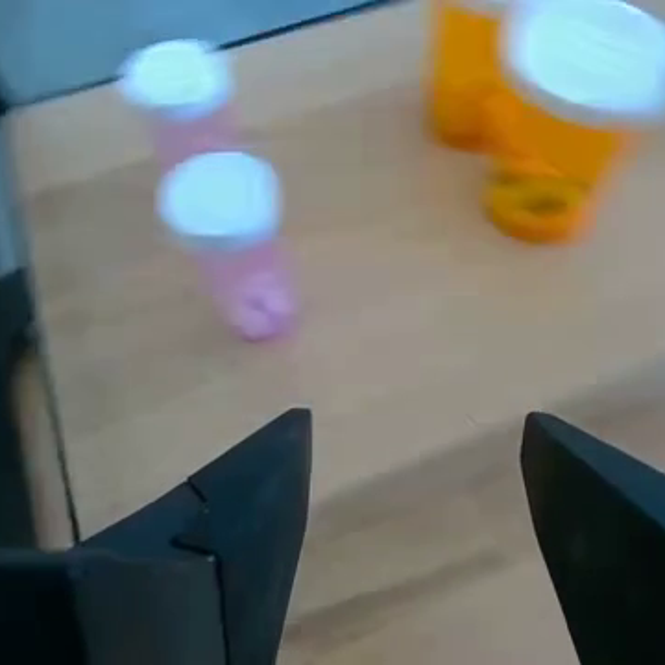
Q: In the picture, is moving to the yellowish bottle seen at (x=464, y=58) from the centre a move towards or away from the left edge?
A: away from
Q: In 'the yellowish bottle seen at (x=464, y=58) is ___ the camera than the pink bottle seen at (x=218, y=202)', which phrase, farther from or closer to, would make the sentence wrong?
A: closer to
Q: Would the pink bottle seen at (x=218, y=202) need a longer hook than the yellowish bottle seen at (x=464, y=58) to pull it in to the camera?
A: no
Q: To stack the pink bottle seen at (x=218, y=202) on top of the yellowish bottle seen at (x=464, y=58), which way across the picture must the pink bottle seen at (x=218, y=202) be moved, left or right?
A: right
Q: Seen from the wrist camera, if the arm fetches the pink bottle seen at (x=218, y=202) and brings it back to the gripper's starting point, is the trip out a move to the left?
A: yes
